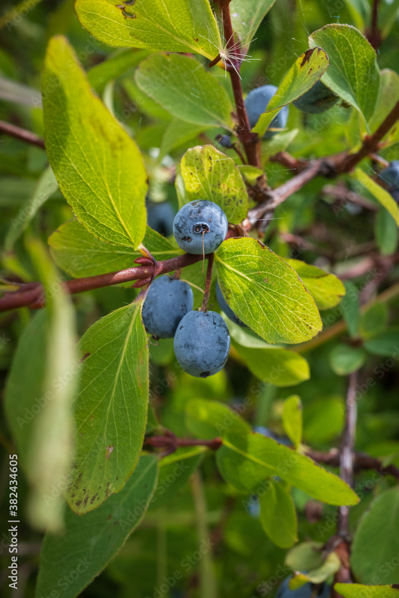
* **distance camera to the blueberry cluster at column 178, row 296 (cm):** 12.9
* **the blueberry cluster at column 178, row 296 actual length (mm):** 34
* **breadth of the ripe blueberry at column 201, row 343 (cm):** 1.1
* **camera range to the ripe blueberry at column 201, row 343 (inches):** 4.7
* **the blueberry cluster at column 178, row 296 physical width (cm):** 1.5
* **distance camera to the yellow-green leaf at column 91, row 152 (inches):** 4.2
